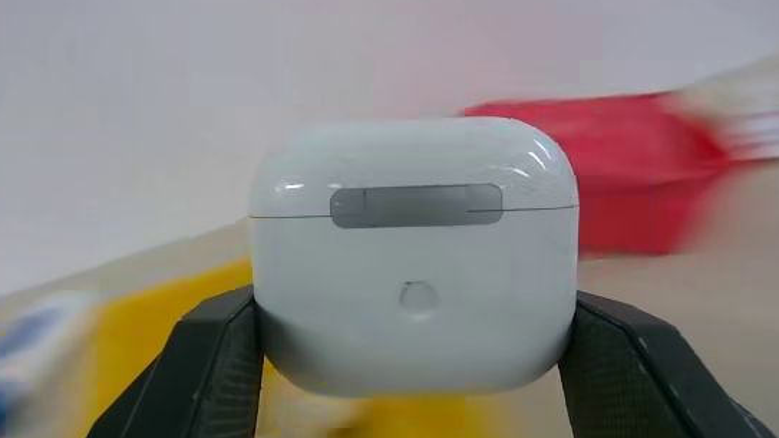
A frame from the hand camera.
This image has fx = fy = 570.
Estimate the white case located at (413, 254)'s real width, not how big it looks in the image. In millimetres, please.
51 millimetres
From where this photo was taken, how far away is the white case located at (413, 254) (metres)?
0.087 metres
